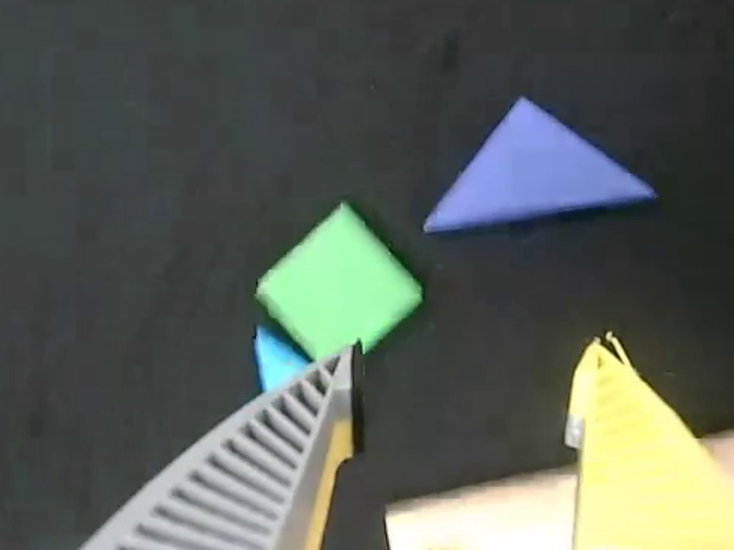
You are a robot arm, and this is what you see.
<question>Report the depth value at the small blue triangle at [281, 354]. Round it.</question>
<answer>20 centimetres.</answer>
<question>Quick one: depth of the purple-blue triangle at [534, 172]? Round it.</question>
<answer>20 centimetres.</answer>
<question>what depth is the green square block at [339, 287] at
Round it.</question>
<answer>20 centimetres.</answer>
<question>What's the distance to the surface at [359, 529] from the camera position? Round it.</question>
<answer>20 centimetres.</answer>
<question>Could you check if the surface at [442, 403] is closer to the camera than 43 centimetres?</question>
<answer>Yes.</answer>
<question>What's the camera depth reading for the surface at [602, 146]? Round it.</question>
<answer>20 centimetres.</answer>
